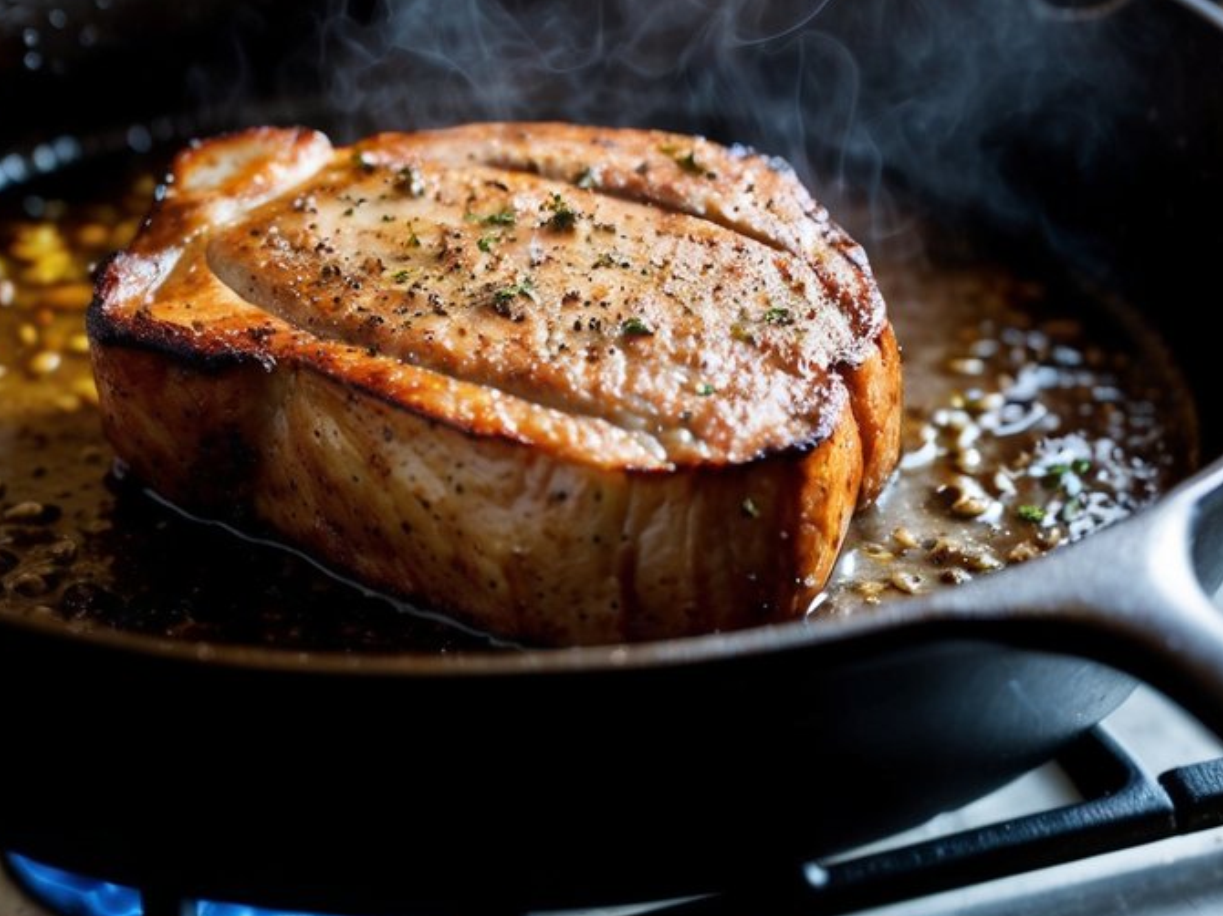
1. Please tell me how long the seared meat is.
~13.0 centimeters
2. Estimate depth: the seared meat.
~58.8 centimeters
